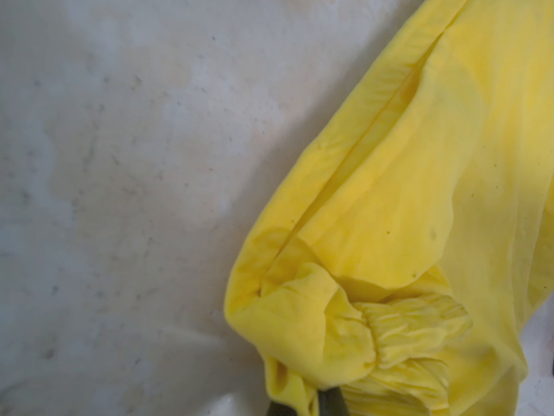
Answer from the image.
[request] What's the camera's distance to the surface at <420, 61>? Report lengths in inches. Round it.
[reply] 5
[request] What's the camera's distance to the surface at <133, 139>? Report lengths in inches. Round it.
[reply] 3
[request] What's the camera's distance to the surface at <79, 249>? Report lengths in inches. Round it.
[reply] 3
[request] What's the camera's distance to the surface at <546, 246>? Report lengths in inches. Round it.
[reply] 9
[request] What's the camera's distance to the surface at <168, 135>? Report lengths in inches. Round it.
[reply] 3
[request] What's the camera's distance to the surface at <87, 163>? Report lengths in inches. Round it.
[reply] 3
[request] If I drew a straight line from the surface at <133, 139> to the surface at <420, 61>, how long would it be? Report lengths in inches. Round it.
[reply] 5
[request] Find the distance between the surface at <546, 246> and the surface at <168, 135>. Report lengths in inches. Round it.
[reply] 13
